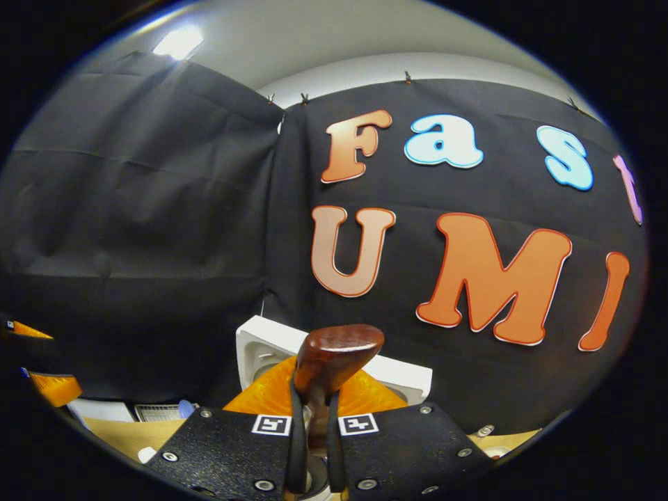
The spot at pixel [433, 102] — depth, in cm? 51.6
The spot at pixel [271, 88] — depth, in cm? 107.3
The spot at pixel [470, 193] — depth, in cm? 46.8
